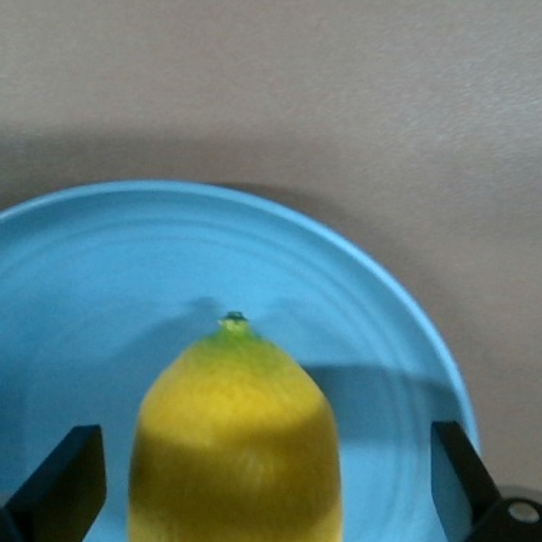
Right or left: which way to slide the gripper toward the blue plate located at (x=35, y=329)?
Left
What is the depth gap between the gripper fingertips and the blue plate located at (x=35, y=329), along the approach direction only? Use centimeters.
About 1.1 centimeters
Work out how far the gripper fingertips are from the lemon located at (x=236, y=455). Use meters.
About 0.032 meters
